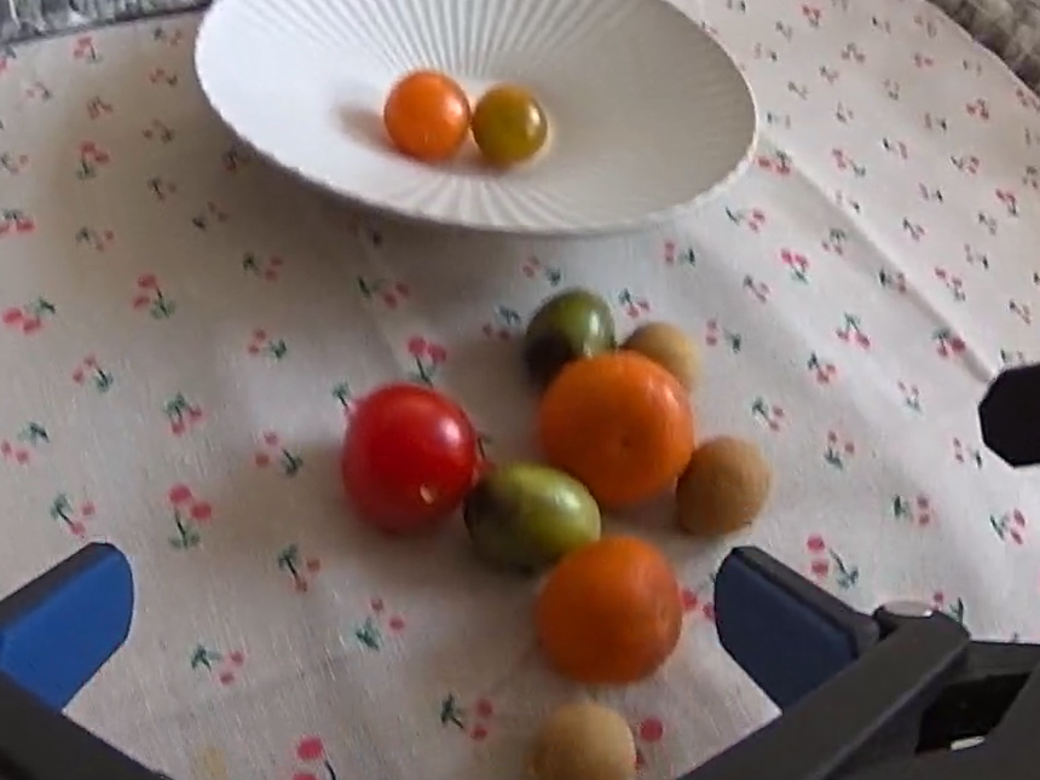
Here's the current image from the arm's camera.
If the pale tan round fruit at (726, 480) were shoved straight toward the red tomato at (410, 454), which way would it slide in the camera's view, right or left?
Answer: left
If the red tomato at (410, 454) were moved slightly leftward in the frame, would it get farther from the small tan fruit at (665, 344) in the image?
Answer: yes
